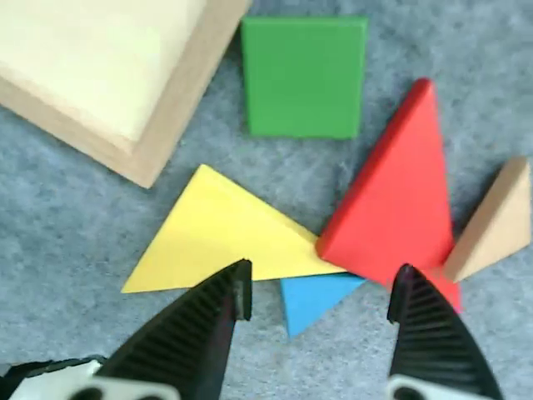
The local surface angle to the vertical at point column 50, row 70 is 90°.
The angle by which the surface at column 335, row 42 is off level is 2°.
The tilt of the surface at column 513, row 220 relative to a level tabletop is 22°.
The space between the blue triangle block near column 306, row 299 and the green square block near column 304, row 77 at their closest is 5.4 centimeters.
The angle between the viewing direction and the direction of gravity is 27°.
